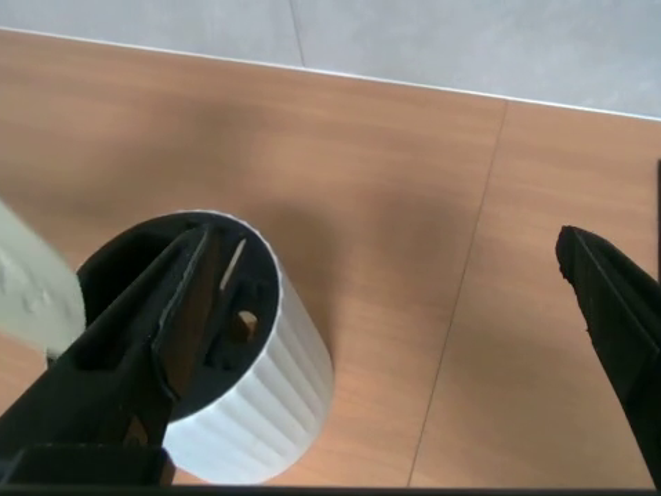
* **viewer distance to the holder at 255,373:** 26 cm.
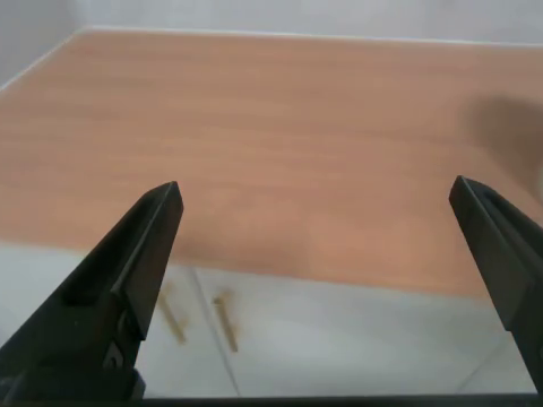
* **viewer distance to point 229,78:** 67 cm.
